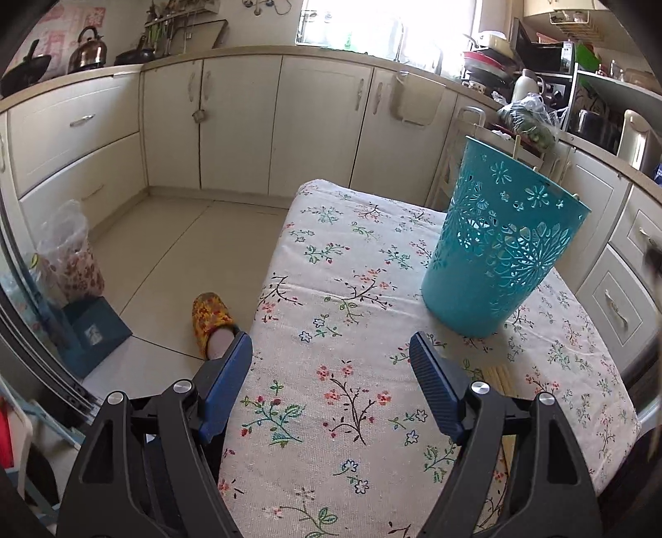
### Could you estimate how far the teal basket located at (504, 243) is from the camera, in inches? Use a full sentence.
The distance between the lens and the teal basket located at (504, 243) is 5.9 in.

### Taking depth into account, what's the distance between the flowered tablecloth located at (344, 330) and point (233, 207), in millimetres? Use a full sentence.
Measured in 3D, the distance from the flowered tablecloth located at (344, 330) to point (233, 207) is 1145 mm.

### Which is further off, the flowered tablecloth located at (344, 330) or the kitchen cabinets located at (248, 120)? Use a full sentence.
Of the flowered tablecloth located at (344, 330) and the kitchen cabinets located at (248, 120), the more distant from the viewpoint is the kitchen cabinets.

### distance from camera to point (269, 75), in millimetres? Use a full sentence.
The range from the camera to point (269, 75) is 801 mm.

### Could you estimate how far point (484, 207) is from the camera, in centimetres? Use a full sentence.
From where the picture was taken, point (484, 207) is about 15.5 cm away.

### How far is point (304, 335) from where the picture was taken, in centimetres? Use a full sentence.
From where the picture was taken, point (304, 335) is about 18.5 cm away.

